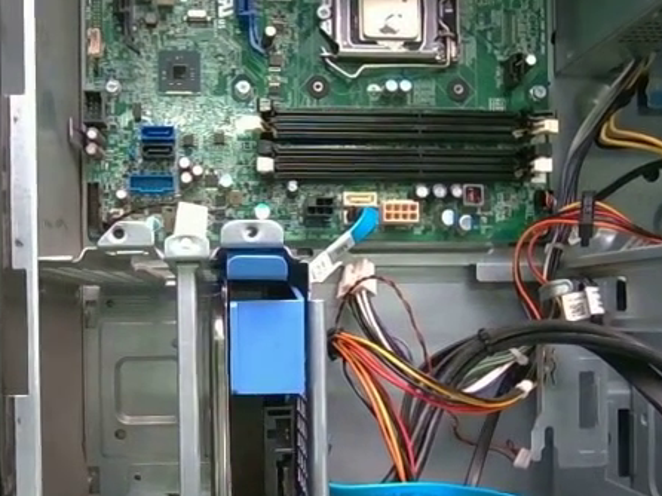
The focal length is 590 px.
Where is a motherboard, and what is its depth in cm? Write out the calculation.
Location: (294, 86)
Endpoints: (85, 95), (548, 95)
Size in the image = 548 − 85 = 463 px
Real size ≈ 24.6 cm
Depth = focal length × real size ÷ size in the image = 590 × 24.6 ÷ 463 = 31.3 cm
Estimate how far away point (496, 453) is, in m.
0.327
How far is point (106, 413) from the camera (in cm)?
31.6
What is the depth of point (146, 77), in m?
0.303
